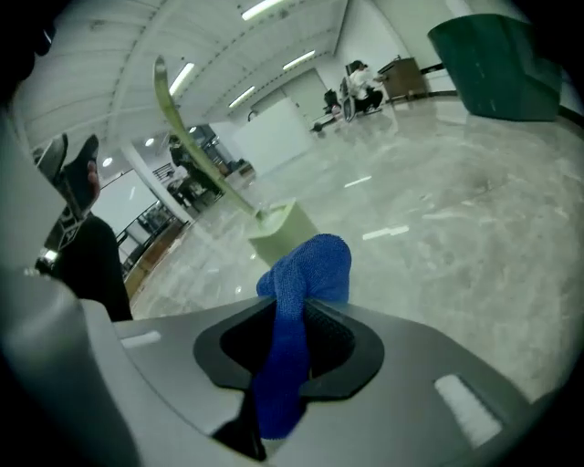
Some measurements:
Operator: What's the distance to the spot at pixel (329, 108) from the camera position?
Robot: 404.6 cm
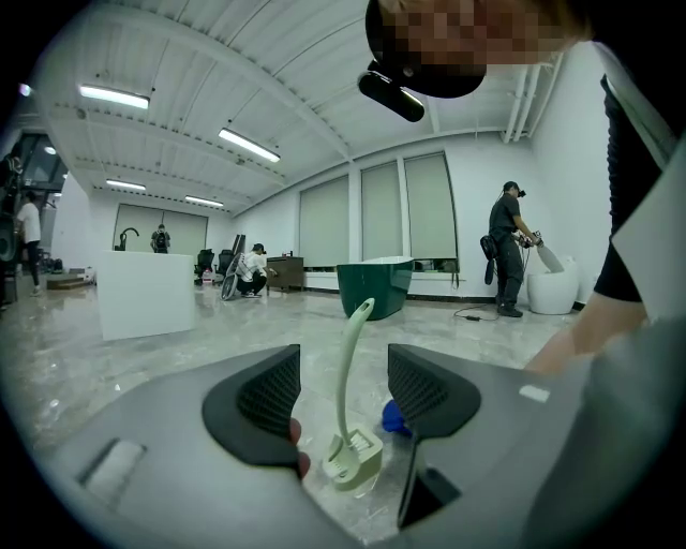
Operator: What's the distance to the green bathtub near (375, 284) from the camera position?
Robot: 132.6 cm
